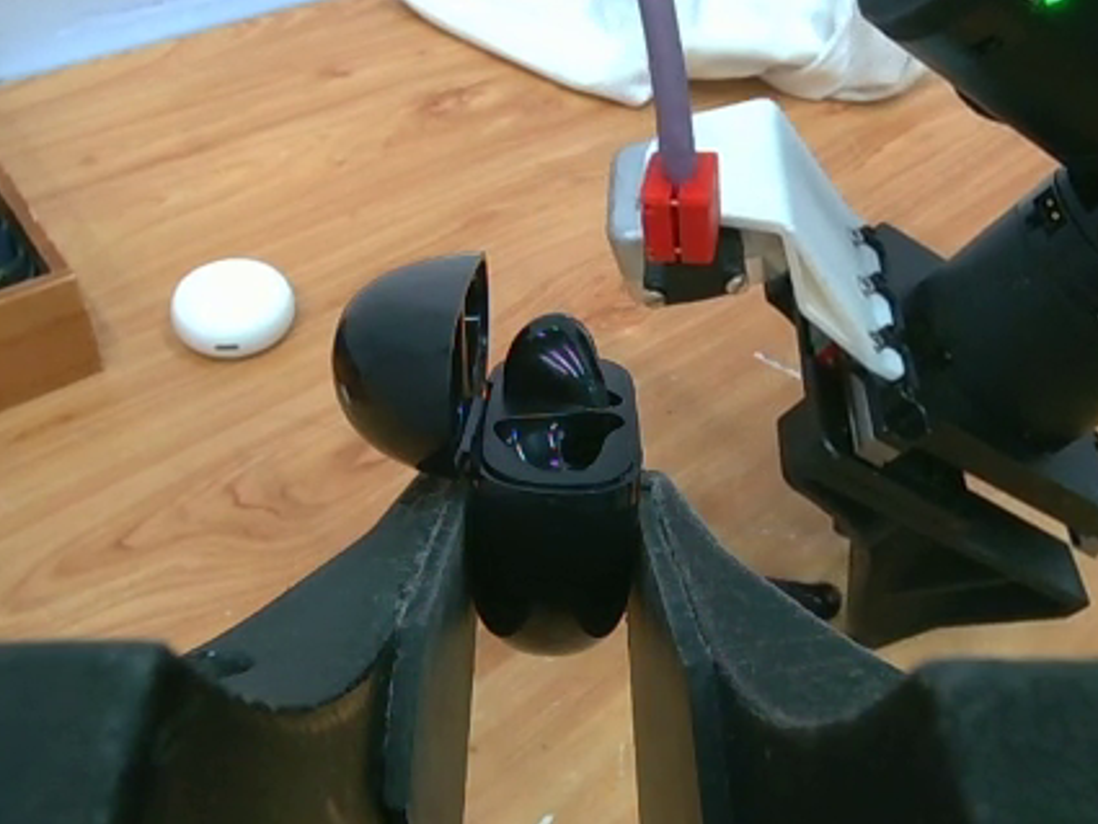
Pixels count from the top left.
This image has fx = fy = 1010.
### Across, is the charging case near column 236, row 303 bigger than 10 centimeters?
No

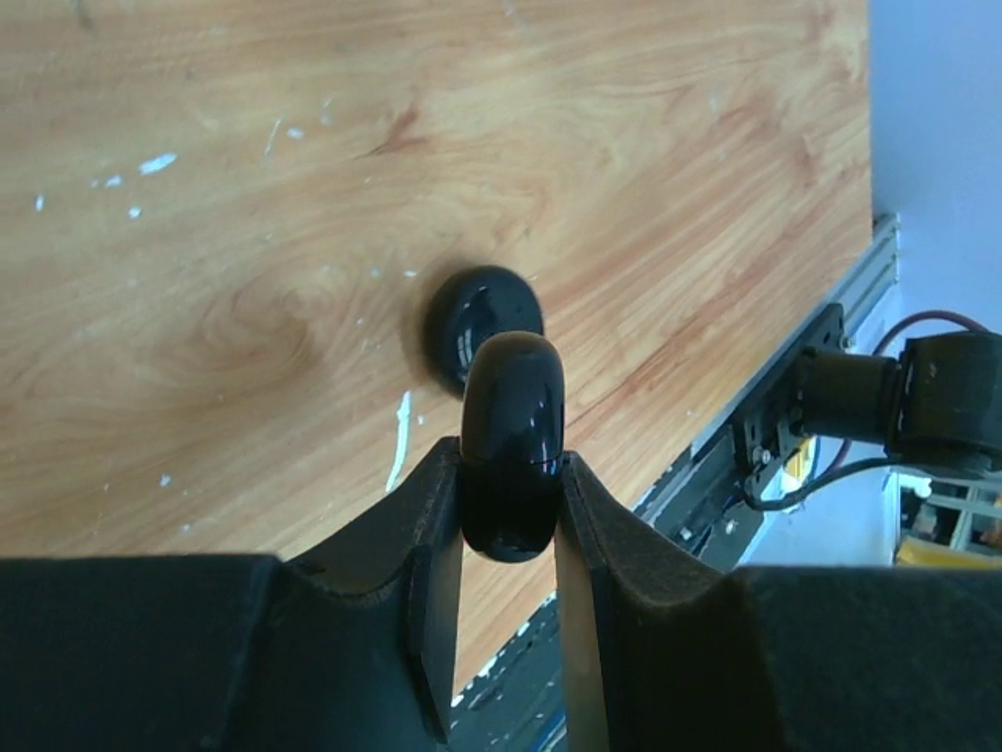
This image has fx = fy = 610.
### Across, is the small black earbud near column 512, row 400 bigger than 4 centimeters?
No

